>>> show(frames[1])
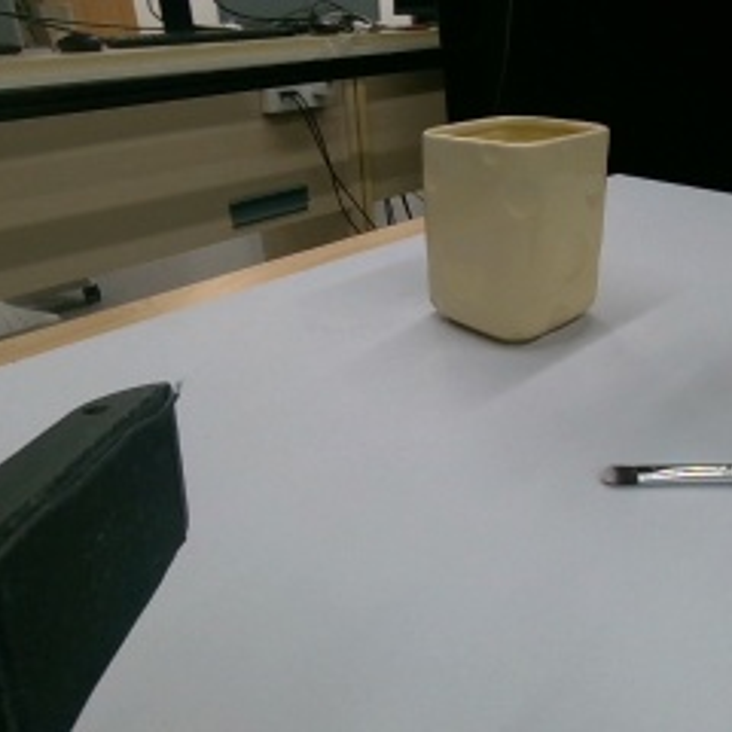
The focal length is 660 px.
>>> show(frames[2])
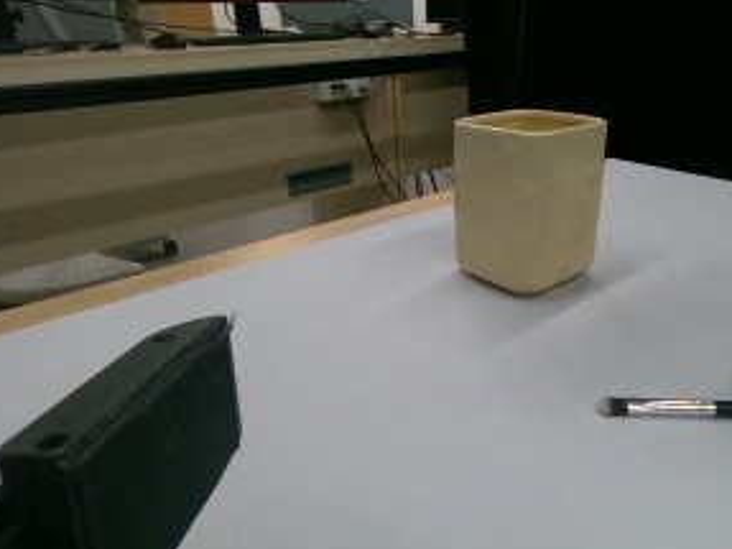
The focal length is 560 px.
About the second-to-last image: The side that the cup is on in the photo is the right.
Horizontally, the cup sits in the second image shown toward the right.
